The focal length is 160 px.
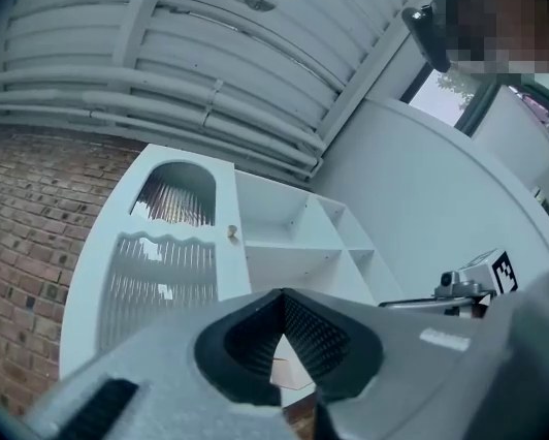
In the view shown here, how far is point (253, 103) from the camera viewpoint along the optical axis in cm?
117.2

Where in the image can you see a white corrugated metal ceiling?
[200, 44]

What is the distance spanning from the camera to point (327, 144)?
1.436 metres

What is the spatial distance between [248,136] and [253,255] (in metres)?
0.929

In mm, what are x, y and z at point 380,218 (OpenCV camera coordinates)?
(773, -7, 1009)

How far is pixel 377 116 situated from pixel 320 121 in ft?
1.912

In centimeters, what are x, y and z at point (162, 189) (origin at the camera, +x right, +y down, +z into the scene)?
(-27.1, -7.2, 32.5)

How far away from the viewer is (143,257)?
0.218 m

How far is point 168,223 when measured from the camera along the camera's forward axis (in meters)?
0.275

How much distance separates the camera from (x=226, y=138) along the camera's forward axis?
1023 mm

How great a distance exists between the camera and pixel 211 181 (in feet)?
1.371

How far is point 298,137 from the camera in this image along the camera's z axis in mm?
1115

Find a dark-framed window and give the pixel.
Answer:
[447,89]

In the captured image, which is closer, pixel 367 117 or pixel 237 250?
pixel 237 250

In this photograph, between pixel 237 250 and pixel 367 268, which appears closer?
pixel 237 250

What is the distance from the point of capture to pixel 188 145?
1.008 metres

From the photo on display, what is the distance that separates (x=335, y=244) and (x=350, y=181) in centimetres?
90.4

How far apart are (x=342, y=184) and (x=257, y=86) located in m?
1.143

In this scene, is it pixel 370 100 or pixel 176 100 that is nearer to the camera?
pixel 176 100
